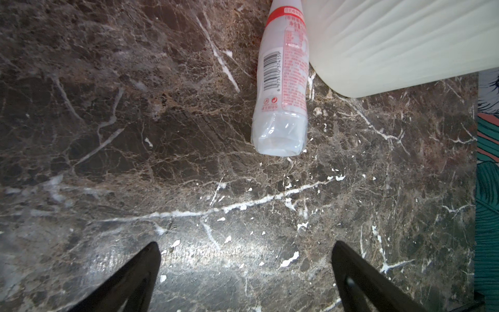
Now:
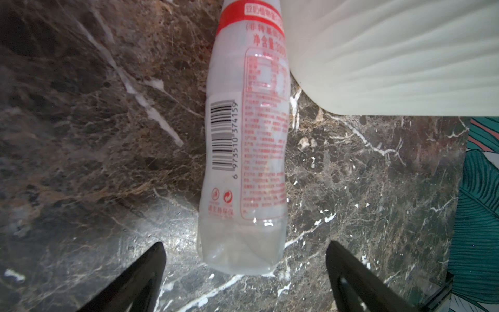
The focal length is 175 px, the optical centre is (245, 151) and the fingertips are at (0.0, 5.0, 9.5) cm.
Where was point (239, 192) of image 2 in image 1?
[281, 97]
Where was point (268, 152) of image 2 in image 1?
[297, 80]
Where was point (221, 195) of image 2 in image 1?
[270, 100]
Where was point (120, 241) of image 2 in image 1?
[200, 142]
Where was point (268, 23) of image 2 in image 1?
[297, 17]
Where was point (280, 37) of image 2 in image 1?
[303, 25]
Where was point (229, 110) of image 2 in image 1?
[276, 56]
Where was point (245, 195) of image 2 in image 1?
[284, 98]
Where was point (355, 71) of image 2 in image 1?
[349, 49]
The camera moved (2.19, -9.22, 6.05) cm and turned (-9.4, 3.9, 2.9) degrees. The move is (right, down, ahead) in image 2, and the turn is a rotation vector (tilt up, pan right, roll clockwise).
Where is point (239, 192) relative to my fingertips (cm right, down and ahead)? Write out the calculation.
Same point in image 1: (281, 97)
Lens distortion: small
Without the rotation = (281, 97) rotated by (9.4, -3.9, -2.9) degrees = (267, 63)
Parallax in y = 63 - 192 = -129 px
Pixels from centre = 63 - 151 = -88 px
Depth = (focal length · move down - pixels from centre · move ahead) / parallax = (175 · (-9.22) - (-88) · 6.05) / (-129) = (-1613.5 - (-532.4)) / (-129) = -1081.1 / (-129) = 8.4 cm
Right of the camera ≈ -0.3 cm
Down from the camera ≈ 1.8 cm
Offset = (right, down, depth) - fingertips = (-0.3, 1.8, 8.4) - (0.0, 5.0, 9.5) = (-0.3, -3.2, -1.1) cm
Between the fingers? no
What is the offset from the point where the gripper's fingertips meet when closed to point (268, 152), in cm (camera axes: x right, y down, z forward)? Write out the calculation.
Same point in image 1: (297, 80)
Lens distortion: small
Without the rotation = (297, 80) rotated by (9.4, -3.9, -2.9) degrees = (284, 43)
Parallax in y = 43 - 152 = -109 px
Pixels from centre = 43 - 151 = -108 px
Depth = (focal length · move down - pixels from centre · move ahead) / parallax = (175 · (-9.22) - (-108) · 6.05) / (-109) = (-1613.5 - (-653.4)) / (-109) = -960.1 / (-109) = 8.8 cm
Right of the camera = (x - centre x) · depth / focal length = (268 - 245) · 8.8 / 175 = 1.2 cm
Down from the camera = (y - centre y) · depth / focal length = (152 - 151) · 8.8 / 175 = 0.1 cm
Offset = (right, down, depth) - fingertips = (1.2, 0.1, 8.8) - (0.0, 5.0, 9.5) = (1.2, -4.9, -0.7) cm
Between the fingers? no
